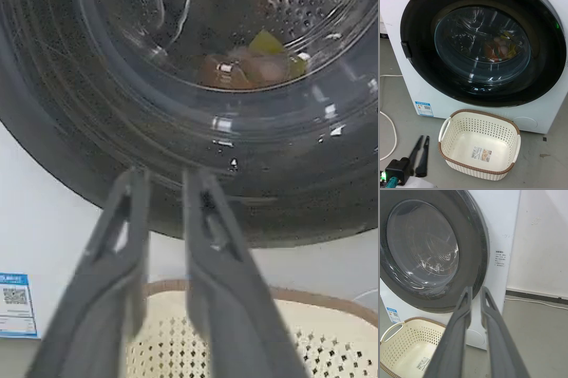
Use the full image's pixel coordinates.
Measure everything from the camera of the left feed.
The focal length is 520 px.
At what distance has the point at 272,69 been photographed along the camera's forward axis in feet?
1.590

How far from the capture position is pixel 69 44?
0.418 meters

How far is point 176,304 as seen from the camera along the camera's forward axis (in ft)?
1.885

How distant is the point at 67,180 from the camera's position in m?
0.465

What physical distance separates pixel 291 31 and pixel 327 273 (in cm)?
27.0

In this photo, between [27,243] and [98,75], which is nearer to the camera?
[98,75]

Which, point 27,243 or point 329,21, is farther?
point 27,243

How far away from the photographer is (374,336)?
0.546 m

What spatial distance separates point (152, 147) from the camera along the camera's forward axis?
0.457 meters

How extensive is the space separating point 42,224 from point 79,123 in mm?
155

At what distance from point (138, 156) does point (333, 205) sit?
0.182m

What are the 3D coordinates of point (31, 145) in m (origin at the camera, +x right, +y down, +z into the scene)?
(-0.139, -0.038, 0.447)

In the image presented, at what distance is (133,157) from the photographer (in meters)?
0.452

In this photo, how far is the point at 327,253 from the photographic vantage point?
56.2 cm

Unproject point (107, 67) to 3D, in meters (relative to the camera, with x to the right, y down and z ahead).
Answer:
(-0.072, -0.107, 0.449)

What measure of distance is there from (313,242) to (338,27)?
20.3 centimetres
